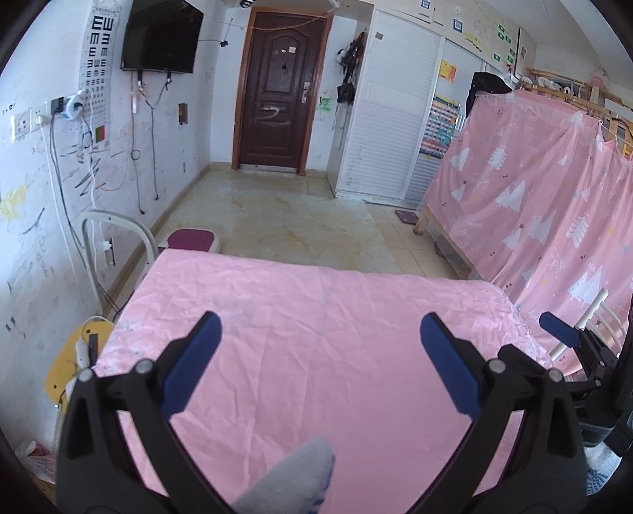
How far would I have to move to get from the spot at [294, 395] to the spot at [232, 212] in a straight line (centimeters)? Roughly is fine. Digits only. 188
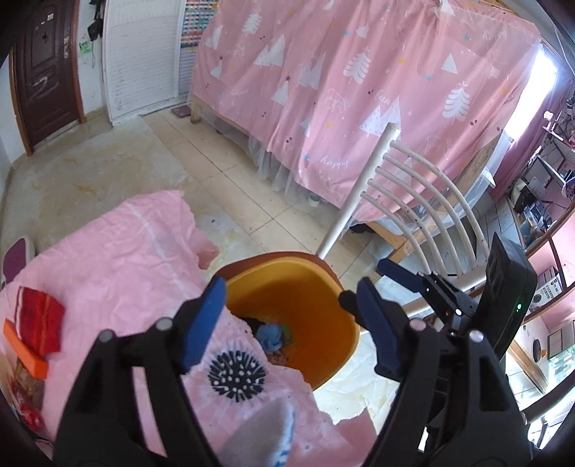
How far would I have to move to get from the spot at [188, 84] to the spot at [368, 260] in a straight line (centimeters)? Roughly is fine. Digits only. 241
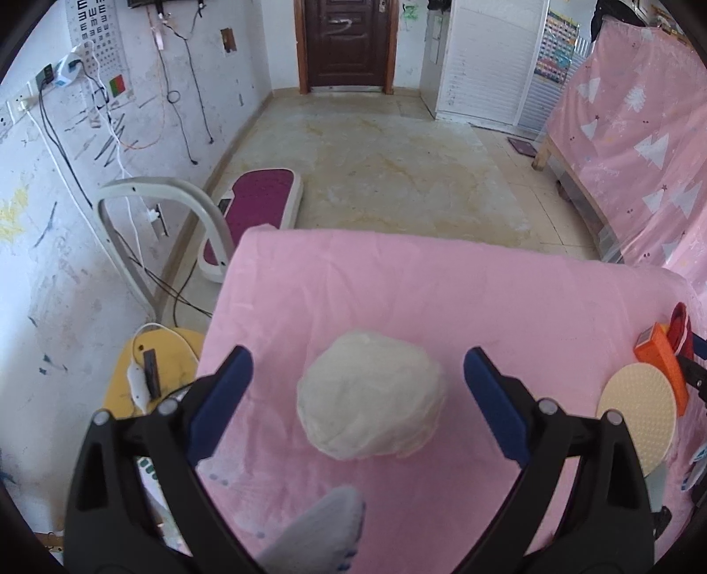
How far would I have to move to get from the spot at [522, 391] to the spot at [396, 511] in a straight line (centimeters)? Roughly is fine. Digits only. 8
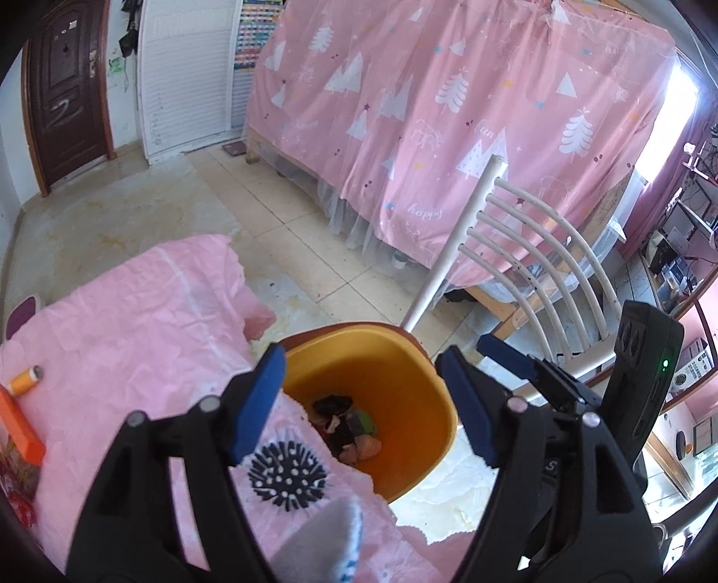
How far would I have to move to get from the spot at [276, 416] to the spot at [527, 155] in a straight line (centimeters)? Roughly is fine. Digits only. 106
